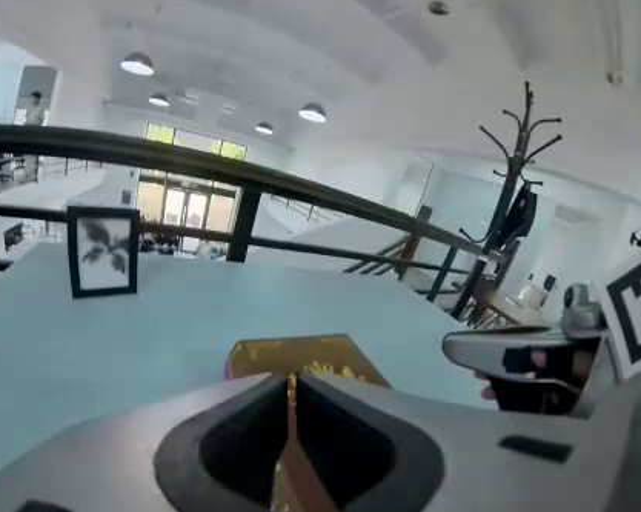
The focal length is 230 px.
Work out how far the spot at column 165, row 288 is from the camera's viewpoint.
Approximately 38.4 centimeters.
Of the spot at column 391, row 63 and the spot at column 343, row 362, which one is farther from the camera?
The spot at column 391, row 63 is deeper.
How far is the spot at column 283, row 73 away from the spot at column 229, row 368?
It comes to 566.9 centimeters.
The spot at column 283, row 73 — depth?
The depth is 414.4 centimeters.
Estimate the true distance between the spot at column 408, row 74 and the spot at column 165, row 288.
roughly 500.7 centimeters
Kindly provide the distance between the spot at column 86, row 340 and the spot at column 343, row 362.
Somewhere around 34.0 centimeters.
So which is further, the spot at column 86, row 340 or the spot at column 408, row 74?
That's the spot at column 408, row 74.
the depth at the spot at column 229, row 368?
Roughly 21.4 centimeters from the viewpoint.
